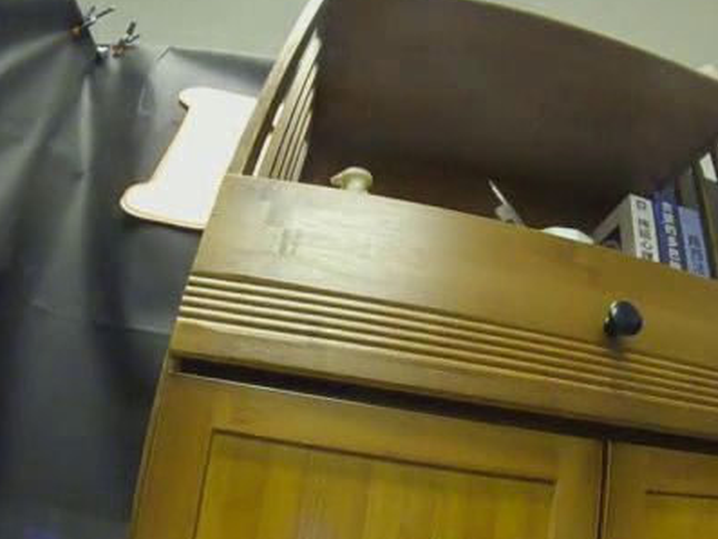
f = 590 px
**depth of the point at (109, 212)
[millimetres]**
809

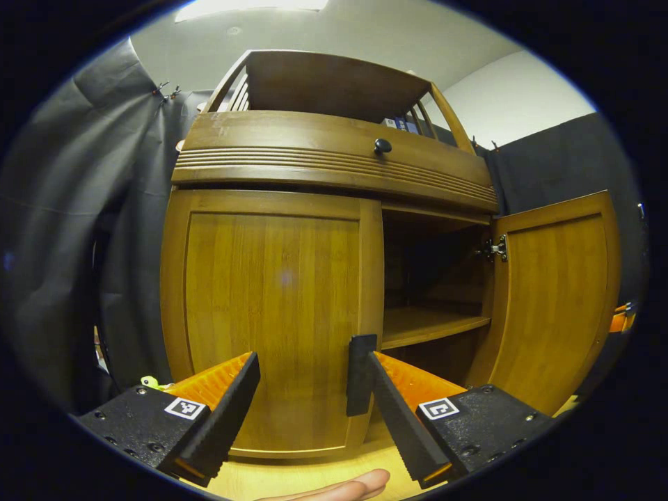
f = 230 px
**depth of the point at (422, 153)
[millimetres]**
317

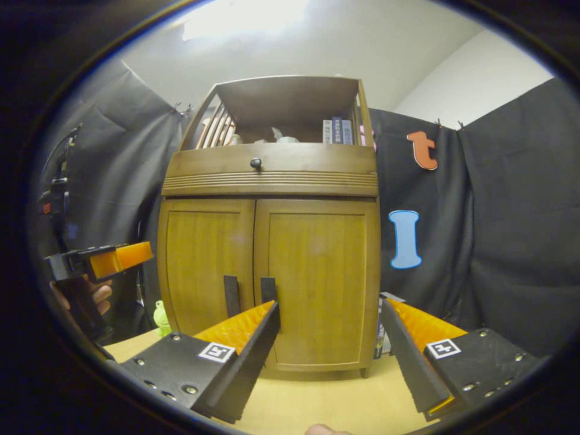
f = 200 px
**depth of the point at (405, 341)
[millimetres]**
75

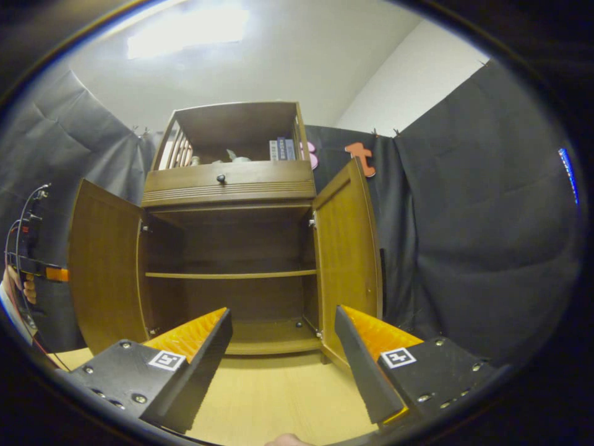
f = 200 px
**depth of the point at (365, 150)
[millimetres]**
1322

